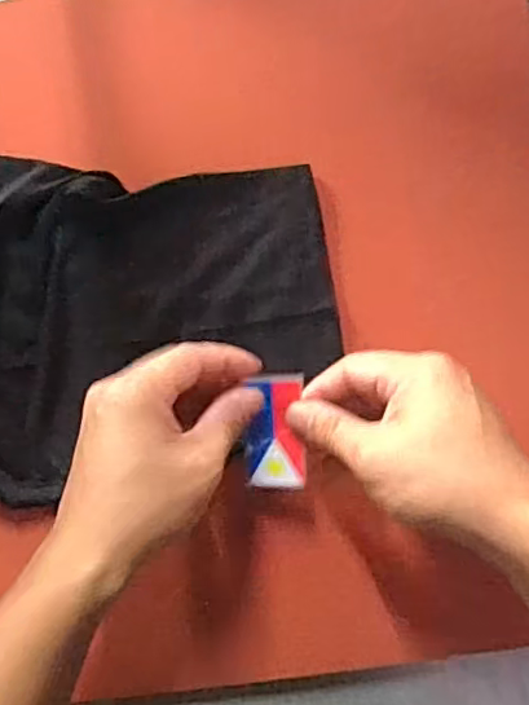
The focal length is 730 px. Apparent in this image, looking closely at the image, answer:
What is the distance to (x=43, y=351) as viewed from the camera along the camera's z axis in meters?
0.443

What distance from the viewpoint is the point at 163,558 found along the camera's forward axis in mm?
440

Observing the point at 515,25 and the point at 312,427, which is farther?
the point at 515,25

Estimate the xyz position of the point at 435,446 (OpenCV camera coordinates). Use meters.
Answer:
(0.078, 0.045, 0.354)

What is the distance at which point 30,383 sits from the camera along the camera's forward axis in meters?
0.439

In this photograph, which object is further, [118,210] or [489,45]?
[489,45]

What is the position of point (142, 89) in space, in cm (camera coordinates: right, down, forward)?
(-8.4, -17.6, 49.7)

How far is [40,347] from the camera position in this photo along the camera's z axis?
1.449ft

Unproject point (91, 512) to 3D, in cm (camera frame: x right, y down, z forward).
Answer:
(-8.3, 7.7, 33.7)

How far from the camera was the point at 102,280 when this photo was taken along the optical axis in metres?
0.456

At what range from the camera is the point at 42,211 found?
0.437m

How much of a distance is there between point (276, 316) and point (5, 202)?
18.0cm

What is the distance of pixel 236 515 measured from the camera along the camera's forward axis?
17.52 inches

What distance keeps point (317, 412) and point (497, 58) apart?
10.91 inches

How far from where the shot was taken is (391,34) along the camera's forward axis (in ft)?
1.718

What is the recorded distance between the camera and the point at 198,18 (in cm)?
51.1

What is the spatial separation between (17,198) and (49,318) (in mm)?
74

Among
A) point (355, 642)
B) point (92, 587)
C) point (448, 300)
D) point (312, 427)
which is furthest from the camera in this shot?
point (448, 300)

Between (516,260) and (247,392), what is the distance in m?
0.210

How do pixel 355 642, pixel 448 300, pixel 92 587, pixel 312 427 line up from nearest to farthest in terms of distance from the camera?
pixel 92 587 < pixel 312 427 < pixel 355 642 < pixel 448 300

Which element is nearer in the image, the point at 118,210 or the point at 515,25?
the point at 118,210

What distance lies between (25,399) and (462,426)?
0.827 ft

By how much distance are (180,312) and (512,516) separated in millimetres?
231
